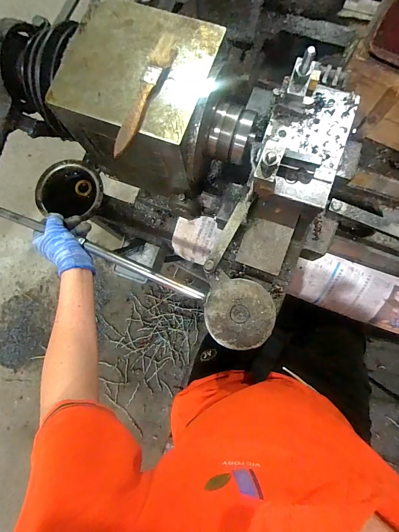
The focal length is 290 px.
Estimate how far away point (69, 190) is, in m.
0.58
